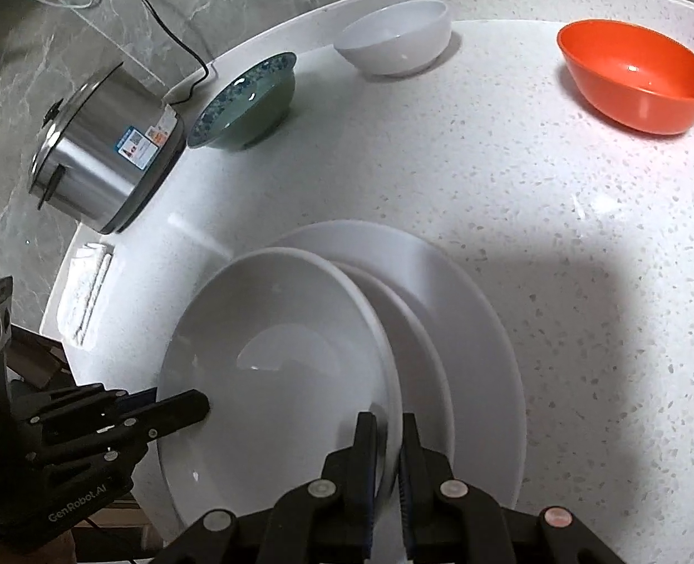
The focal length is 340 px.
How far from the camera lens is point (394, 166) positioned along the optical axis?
0.720 ft

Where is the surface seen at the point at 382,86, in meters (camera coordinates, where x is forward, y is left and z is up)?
(0.277, -0.027, 0.184)

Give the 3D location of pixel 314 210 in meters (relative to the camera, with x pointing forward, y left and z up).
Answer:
(0.238, 0.023, 0.051)

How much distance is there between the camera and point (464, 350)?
0.127m

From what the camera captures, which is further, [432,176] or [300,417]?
[432,176]

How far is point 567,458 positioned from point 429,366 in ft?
0.236

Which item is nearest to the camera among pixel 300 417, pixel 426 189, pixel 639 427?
pixel 639 427

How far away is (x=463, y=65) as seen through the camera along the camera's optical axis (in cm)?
24.1

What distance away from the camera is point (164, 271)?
32.6 centimetres

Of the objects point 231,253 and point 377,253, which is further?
point 231,253

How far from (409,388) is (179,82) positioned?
77.0cm

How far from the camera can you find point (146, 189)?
0.440 meters

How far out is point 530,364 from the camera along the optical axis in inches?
5.02

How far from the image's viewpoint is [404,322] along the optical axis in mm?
138

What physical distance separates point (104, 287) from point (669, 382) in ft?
2.067

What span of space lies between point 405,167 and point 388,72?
0.119 m

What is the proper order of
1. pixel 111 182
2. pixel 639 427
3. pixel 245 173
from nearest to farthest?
pixel 639 427 < pixel 245 173 < pixel 111 182

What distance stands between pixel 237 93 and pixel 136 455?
0.397m

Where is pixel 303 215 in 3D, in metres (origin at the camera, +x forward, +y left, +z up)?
(0.242, 0.032, 0.049)

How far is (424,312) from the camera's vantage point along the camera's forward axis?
14.1 centimetres

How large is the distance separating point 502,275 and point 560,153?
0.302 ft

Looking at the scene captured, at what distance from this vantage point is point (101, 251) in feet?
1.487

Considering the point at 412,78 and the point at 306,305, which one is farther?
the point at 412,78
